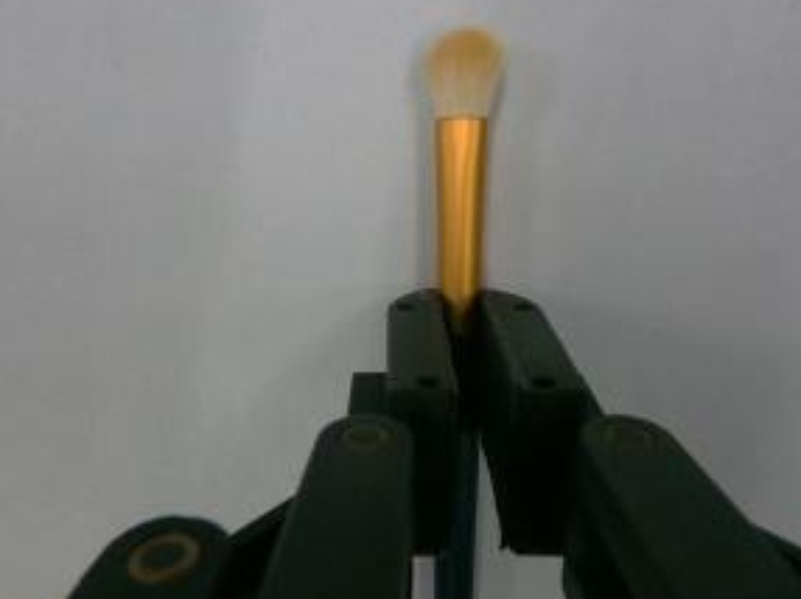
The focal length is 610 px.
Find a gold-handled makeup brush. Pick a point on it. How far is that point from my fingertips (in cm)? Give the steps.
Where the fingertips would meet: pixel (461, 340), depth: about 11.4 cm
Gold-handled makeup brush: pixel (463, 54), depth: about 9.8 cm
Ahead = object depth - fingertip depth = 9.8 - 11.4 = -1.6 cm
Right of the fingertips: about -0.1 cm
Down from the fingertips: about -4.7 cm
Straight-line distance = sqrt(ahead^2 + right^2 + down^2) = sqrt((-1.6)^2 + (-0.1)^2 + (-4.7)^2) = 5.0 cm
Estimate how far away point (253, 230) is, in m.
0.10
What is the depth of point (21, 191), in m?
0.10
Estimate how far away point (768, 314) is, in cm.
10.6
